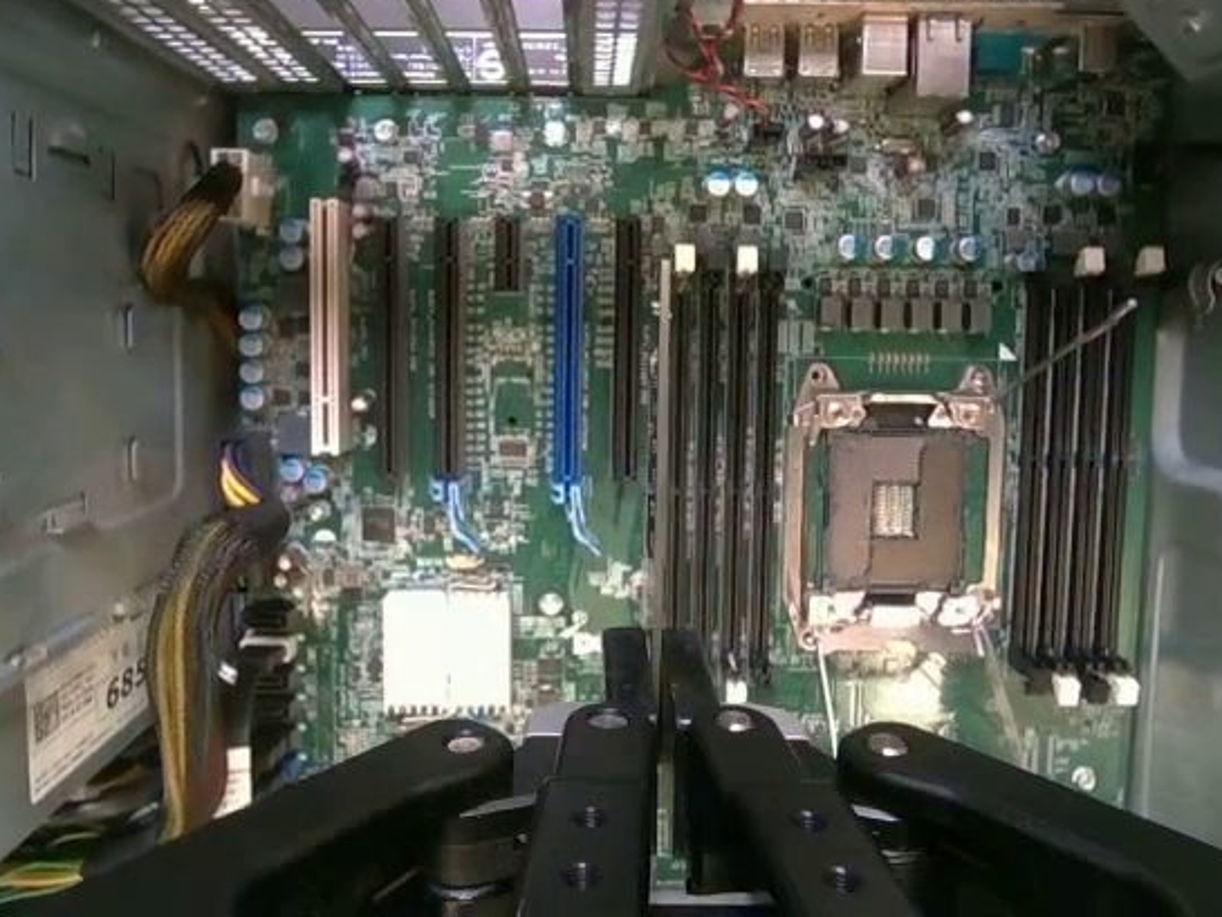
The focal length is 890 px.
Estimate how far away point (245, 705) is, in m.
0.280
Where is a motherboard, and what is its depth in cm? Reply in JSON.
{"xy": [707, 362], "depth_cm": 30.4}
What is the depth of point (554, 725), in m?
0.114
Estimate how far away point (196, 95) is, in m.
0.287
